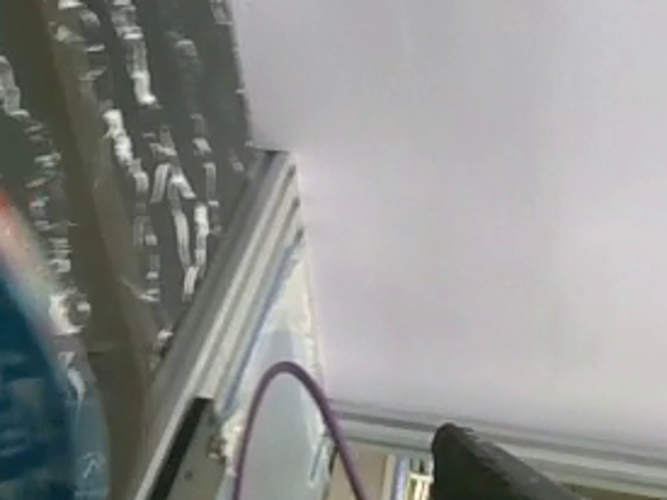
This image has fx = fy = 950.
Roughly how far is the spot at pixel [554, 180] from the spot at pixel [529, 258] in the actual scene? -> about 7.5 centimeters
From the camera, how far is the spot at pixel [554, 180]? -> about 66.4 centimeters
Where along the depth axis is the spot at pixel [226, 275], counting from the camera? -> about 58.2 centimeters
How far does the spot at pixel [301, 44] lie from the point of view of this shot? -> about 62.4 centimeters
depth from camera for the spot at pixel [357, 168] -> about 69.0 centimeters
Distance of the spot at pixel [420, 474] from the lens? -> about 102.0 centimeters
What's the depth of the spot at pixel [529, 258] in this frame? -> about 71.7 centimeters
